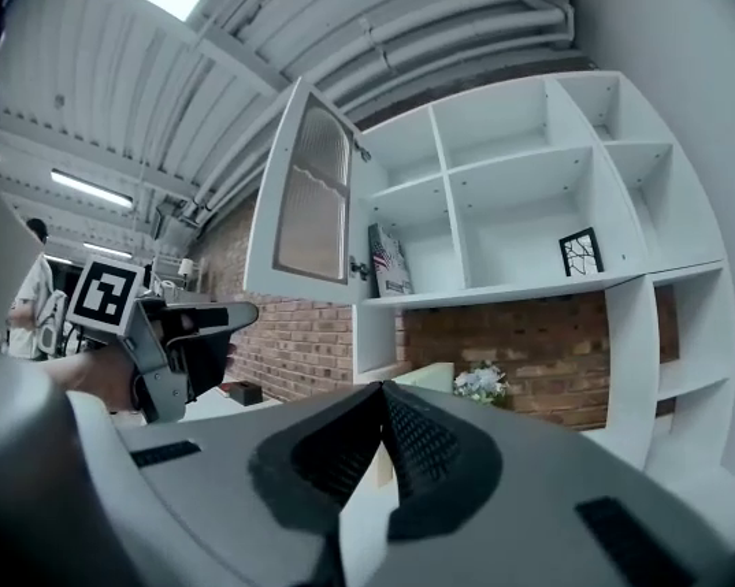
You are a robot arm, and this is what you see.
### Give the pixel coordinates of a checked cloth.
I don't see the checked cloth anywhere in the frame.

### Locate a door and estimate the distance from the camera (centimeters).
[311, 207], 45.2 centimetres

